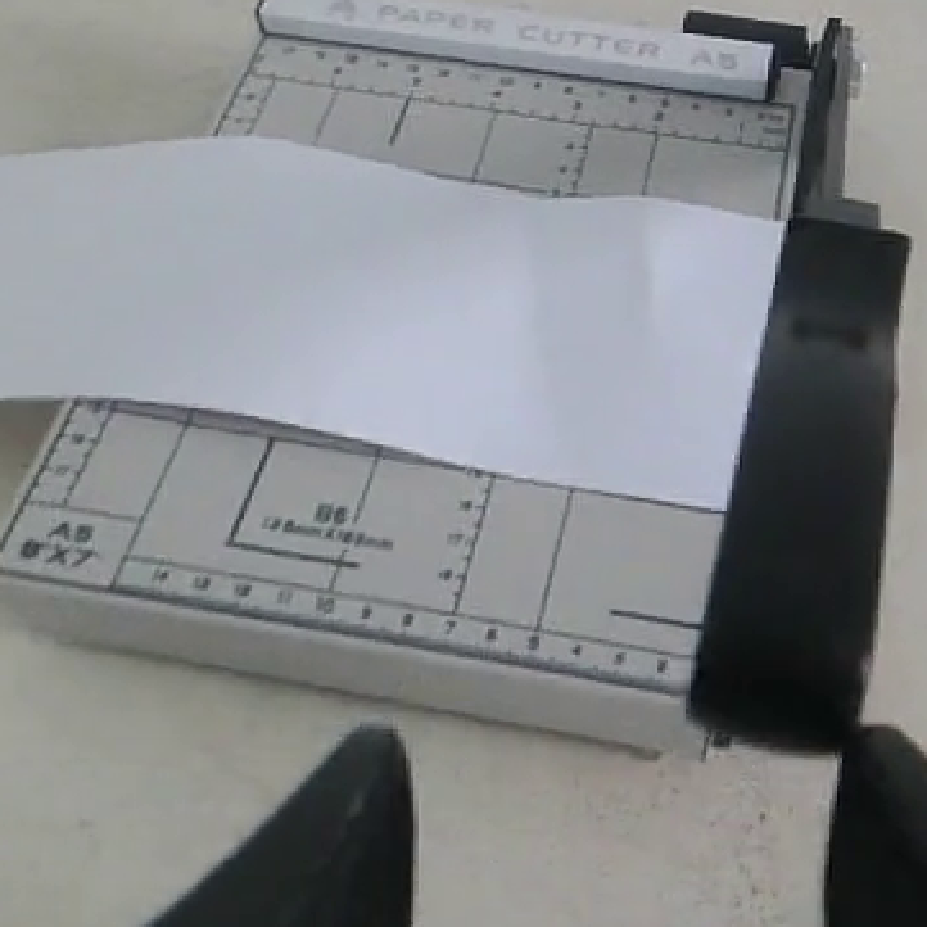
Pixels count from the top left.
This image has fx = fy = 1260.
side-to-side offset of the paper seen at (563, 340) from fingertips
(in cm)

1.3 centimeters to the left.

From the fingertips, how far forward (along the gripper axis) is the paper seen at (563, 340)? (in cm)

Roughly 23.0 centimeters.

